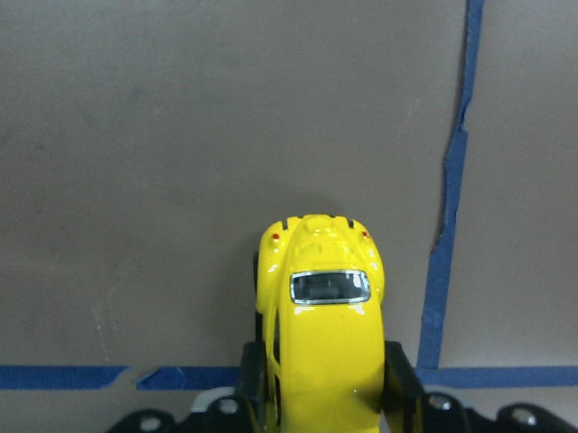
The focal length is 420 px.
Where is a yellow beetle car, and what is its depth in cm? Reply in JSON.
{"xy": [320, 277], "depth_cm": 13.6}
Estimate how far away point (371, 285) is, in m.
0.14
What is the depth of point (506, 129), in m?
0.17
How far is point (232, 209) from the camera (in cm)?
16.1
